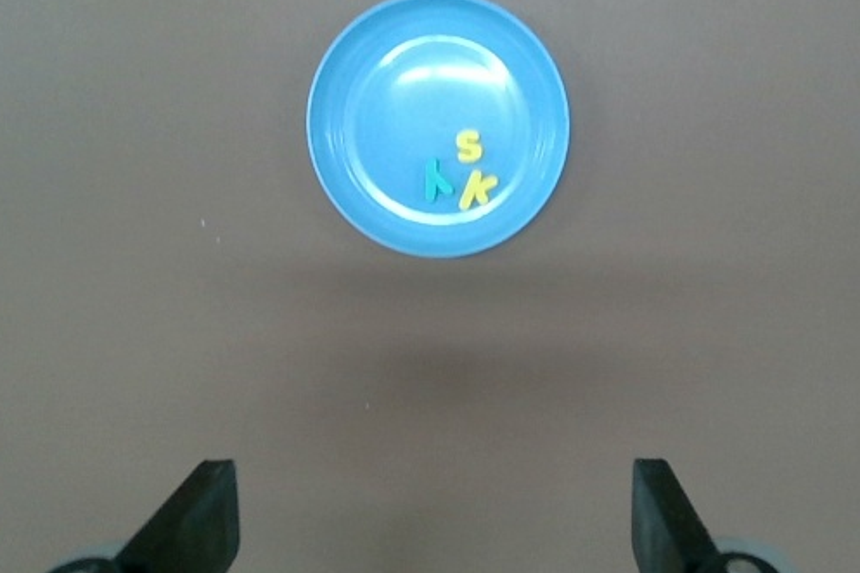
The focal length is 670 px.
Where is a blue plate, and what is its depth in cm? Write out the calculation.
Location: (436, 99)
Opposite edges: (308, 124), (568, 124)
Span in pixels = 568 − 308 = 260 px
Physical span ≈ 19.6 cm
Depth = focal length × physical span ÷ span in pixels = 670 × 19.6 ÷ 260 = 50.5 cm
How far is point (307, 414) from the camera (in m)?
0.563
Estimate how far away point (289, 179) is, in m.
0.535
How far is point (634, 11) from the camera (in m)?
0.511
